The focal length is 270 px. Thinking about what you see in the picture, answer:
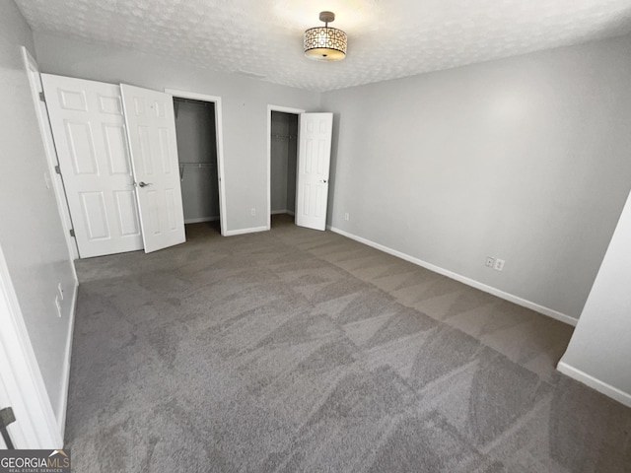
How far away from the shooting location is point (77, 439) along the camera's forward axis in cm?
134

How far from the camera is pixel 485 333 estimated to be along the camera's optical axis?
2338mm

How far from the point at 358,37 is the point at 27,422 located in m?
3.30

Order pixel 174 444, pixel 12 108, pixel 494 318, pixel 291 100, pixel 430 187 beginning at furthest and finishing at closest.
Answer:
1. pixel 291 100
2. pixel 430 187
3. pixel 494 318
4. pixel 12 108
5. pixel 174 444

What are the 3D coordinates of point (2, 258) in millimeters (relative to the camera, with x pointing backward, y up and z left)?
(-1049, -86, 1217)

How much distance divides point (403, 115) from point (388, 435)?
3530 millimetres

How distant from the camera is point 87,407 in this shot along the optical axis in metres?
1.51

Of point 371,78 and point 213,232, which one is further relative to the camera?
point 213,232

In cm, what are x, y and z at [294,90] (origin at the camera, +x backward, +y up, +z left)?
(-447, 243, 35)

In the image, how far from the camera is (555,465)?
4.39ft

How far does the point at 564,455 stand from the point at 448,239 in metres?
2.29

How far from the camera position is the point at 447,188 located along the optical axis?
3.29m

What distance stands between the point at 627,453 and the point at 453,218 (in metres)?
2.32

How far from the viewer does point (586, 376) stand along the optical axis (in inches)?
72.5

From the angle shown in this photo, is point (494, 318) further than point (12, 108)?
Yes

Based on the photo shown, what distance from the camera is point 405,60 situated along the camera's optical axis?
2893mm

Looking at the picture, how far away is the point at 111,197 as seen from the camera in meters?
3.34

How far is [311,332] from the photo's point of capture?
2207mm

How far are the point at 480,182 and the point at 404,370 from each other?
224 cm

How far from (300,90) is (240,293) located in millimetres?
3567

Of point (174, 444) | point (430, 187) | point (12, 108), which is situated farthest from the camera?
point (430, 187)

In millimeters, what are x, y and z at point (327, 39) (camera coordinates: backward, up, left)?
(-2131, 1554, -97)
